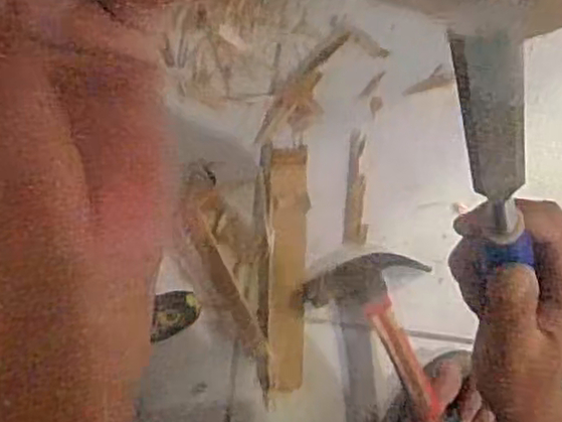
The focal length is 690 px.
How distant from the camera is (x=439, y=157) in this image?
0.572 meters

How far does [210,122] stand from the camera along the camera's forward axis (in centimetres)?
58.8

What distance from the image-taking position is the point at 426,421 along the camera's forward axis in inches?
21.82

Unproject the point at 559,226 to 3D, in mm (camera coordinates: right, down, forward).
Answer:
(131, 7, 315)

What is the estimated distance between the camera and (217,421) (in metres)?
0.631

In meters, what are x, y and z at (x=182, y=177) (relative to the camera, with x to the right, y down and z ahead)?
(-0.081, -0.028, 0.589)

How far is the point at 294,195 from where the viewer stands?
1.954ft

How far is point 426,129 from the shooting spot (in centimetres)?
57.2

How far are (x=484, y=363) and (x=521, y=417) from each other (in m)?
0.032

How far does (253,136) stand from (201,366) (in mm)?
206

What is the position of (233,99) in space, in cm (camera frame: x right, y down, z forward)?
(-3.9, -9.4, 58.7)

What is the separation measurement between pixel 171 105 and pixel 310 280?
18.8cm

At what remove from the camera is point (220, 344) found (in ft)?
2.024

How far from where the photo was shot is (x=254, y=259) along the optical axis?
0.603 metres

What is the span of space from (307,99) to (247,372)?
244 mm

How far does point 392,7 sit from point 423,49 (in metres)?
0.043

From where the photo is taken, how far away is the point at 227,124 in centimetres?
59.0

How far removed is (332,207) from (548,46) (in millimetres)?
229
